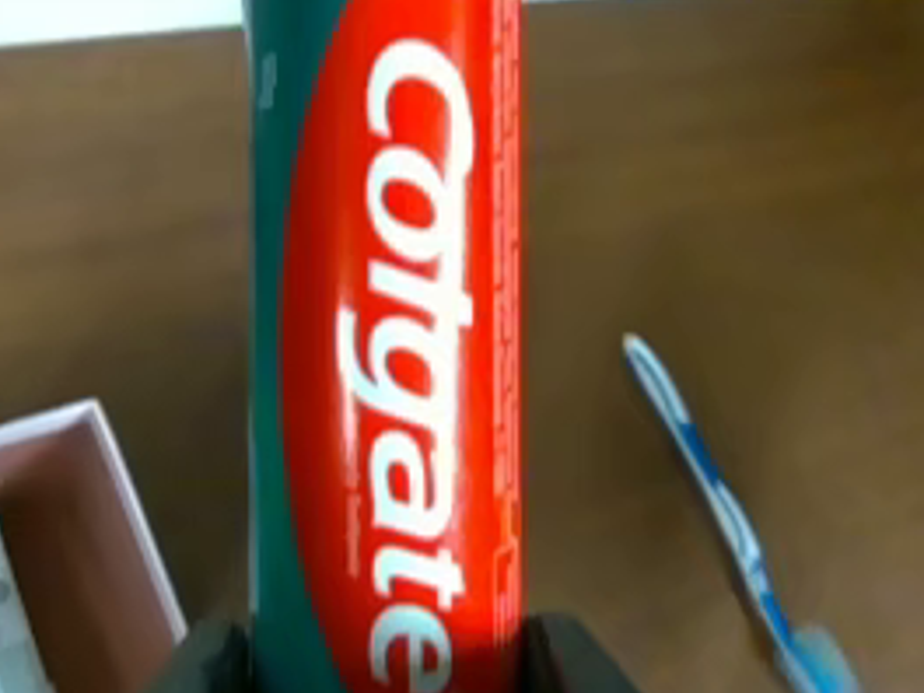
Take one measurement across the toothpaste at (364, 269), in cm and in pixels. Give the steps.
Actual size ≈ 2.1 cm
Opposite edges: (253, 269), (519, 269)
Size in pixels = 519 − 253 = 266 px
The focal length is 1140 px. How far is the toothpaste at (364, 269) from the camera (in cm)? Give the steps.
Distance from the camera = focal length × actual size ÷ size in pixels = 1140 × 2.1 ÷ 266 = 9.0 cm
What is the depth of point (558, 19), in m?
0.66
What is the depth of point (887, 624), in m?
0.53
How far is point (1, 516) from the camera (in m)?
0.42
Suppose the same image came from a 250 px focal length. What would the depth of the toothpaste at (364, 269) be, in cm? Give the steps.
Distance from the camera = focal length × actual size ÷ size in pixels = 250 × 2.1 ÷ 266 = 2.0 cm
